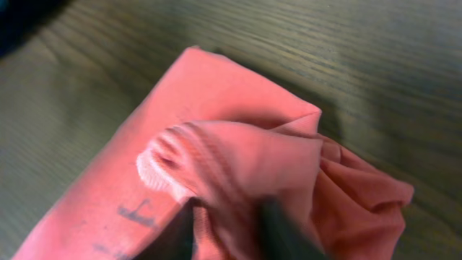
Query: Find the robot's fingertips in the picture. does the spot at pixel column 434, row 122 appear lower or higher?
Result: Higher
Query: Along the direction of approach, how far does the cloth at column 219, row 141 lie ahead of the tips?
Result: About 1.8 cm
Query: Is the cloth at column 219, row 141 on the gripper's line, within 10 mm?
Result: No
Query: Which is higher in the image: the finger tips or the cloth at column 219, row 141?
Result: The cloth at column 219, row 141
